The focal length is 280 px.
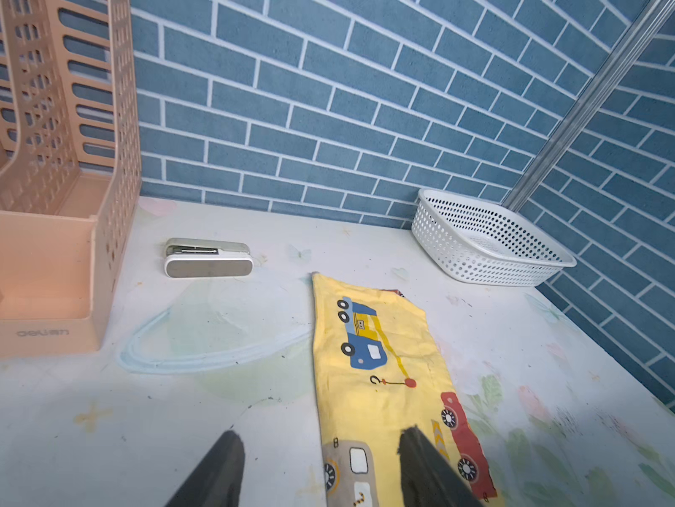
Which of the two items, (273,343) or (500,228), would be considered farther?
(500,228)

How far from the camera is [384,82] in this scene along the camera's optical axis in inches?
19.83

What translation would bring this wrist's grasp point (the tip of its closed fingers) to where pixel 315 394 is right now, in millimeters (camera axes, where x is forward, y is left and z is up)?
(194, 17, -82)

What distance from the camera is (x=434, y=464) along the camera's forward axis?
0.072 metres

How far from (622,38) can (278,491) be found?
0.939m

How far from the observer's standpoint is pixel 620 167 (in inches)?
25.36

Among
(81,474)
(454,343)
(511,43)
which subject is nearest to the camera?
(81,474)

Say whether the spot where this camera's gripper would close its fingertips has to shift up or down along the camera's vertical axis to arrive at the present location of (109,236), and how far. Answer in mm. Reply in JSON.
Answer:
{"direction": "up", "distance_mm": 72}

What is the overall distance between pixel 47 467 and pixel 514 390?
499 mm

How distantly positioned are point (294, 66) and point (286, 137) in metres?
0.099

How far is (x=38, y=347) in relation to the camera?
21.2 centimetres

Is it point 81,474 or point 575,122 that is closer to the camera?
point 81,474

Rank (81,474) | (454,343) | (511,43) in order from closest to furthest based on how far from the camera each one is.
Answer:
(81,474) < (454,343) < (511,43)

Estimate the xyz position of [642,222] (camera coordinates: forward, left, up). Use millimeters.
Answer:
(608, -604, 56)

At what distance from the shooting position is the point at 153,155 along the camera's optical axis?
1.428ft

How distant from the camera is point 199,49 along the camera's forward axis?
38.7 centimetres

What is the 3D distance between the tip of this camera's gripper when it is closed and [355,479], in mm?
196

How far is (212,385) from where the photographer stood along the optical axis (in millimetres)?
257

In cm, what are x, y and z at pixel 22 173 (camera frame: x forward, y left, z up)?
(27.5, 32.2, 7.7)

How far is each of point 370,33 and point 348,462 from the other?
529 millimetres

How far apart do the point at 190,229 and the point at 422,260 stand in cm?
43.7

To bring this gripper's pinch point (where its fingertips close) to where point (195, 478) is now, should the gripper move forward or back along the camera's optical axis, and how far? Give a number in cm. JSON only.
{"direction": "back", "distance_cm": 2.5}

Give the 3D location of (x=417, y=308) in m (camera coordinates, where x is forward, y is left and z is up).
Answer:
(0.450, -0.123, -0.083)

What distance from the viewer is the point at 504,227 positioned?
79.6 centimetres

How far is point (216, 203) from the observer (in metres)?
0.518

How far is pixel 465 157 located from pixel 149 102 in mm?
616

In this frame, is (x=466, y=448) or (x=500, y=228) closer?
(x=466, y=448)
